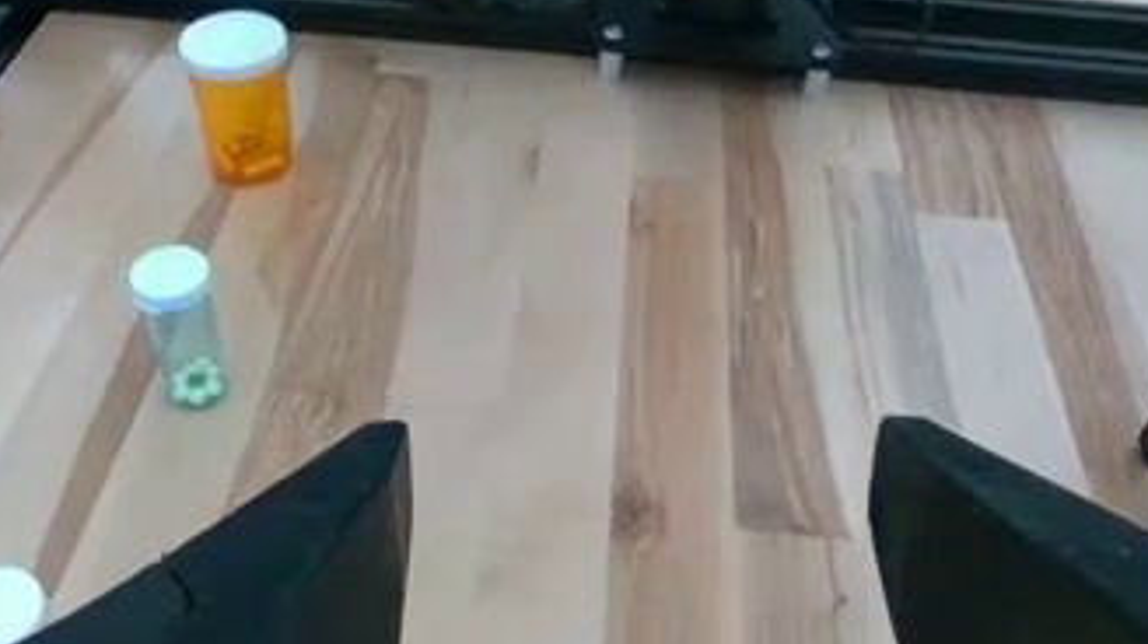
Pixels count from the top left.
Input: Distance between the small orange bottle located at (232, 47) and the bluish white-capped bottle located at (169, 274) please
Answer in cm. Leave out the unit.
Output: 13.8
